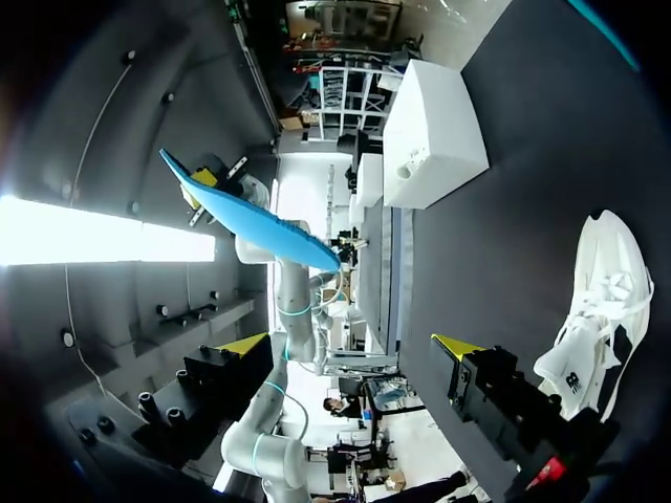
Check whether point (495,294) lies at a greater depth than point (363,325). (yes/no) No
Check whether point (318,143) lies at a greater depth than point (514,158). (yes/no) Yes
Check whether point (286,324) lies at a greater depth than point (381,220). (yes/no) No
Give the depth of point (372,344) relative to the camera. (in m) In this image, the depth of point (372,344) is roughly 2.48m.
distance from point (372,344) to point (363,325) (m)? A straight line from point (372,344) to point (363,325) would be 1.91m long.
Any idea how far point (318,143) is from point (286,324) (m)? A string stretched from point (318,143) to point (286,324) would measure 4.93m.
